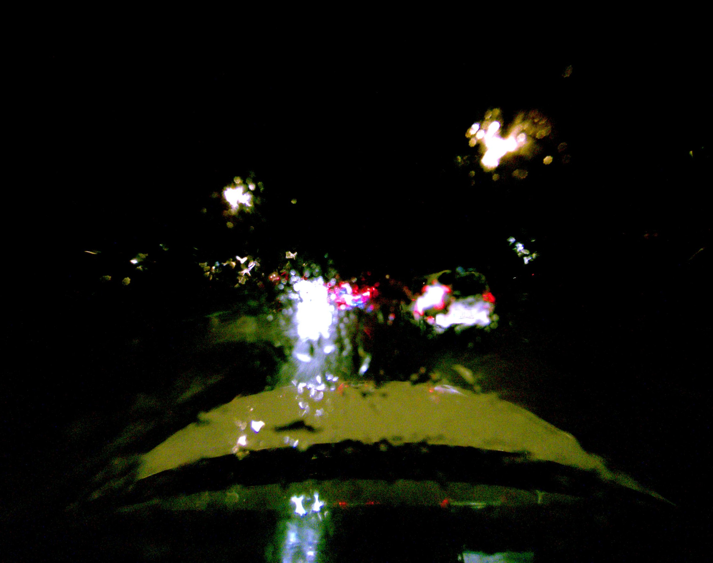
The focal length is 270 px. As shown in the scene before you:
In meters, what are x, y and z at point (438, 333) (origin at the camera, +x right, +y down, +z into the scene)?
(1.81, 1.25, 6.30)

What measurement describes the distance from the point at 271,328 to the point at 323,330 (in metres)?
2.20

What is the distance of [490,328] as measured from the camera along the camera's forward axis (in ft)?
18.8

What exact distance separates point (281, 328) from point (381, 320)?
459 centimetres

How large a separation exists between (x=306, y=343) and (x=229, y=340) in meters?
2.75

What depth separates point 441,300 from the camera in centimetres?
636

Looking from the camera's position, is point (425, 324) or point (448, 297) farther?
point (425, 324)

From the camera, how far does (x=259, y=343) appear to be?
6.27m

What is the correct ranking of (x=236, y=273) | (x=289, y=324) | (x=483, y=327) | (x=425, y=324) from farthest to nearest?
(x=236, y=273) → (x=289, y=324) → (x=425, y=324) → (x=483, y=327)

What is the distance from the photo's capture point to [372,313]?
12645mm

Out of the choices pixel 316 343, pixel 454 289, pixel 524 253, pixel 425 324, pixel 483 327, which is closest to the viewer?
pixel 483 327

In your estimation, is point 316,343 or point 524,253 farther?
point 524,253

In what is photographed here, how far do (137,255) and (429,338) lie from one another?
1399 centimetres

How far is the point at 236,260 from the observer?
29.3 m

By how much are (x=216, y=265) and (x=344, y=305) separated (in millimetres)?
11299

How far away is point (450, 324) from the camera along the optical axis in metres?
6.31

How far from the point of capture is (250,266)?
29686 millimetres

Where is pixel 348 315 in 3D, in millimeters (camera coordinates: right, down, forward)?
(-614, 1627, 12499)

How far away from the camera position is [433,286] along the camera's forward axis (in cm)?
638

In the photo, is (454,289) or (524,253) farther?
(524,253)

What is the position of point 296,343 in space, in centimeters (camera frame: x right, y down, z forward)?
(-183, 176, 748)

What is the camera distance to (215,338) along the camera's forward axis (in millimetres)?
8738

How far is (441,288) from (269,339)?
5287 millimetres
